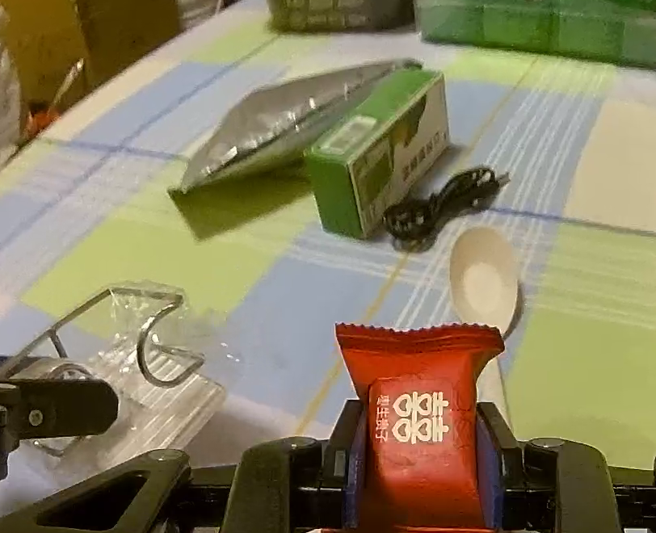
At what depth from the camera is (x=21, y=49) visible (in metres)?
1.165

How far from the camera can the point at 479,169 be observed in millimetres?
369

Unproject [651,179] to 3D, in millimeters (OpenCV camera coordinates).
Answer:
(208, -58, 352)

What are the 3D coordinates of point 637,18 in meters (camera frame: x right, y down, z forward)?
(0.262, -0.219, 0.446)

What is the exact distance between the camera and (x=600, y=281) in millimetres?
292

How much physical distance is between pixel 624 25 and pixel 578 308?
0.322m

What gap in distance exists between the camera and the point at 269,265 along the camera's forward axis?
1.133 feet

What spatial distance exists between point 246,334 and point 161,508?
0.745ft

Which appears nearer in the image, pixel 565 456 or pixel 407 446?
pixel 565 456

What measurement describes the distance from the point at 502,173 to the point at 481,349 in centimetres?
26.2

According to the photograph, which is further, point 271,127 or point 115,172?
point 115,172

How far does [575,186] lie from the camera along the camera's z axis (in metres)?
0.358

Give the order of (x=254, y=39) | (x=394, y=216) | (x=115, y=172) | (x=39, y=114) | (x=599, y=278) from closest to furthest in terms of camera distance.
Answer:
(x=599, y=278) → (x=394, y=216) → (x=115, y=172) → (x=254, y=39) → (x=39, y=114)

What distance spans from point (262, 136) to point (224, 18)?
440 mm

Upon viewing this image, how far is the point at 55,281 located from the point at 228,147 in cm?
14.1

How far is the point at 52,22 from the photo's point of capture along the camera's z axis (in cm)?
112.3

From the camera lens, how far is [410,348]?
0.476 ft

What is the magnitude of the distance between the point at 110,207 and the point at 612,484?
406 mm

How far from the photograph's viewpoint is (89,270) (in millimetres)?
366

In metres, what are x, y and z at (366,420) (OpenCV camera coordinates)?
(0.008, 0.034, 0.131)

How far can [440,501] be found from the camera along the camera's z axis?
4.68 inches

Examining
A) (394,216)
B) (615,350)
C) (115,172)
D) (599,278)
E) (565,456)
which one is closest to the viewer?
(565,456)

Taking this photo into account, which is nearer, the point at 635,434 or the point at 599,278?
the point at 635,434
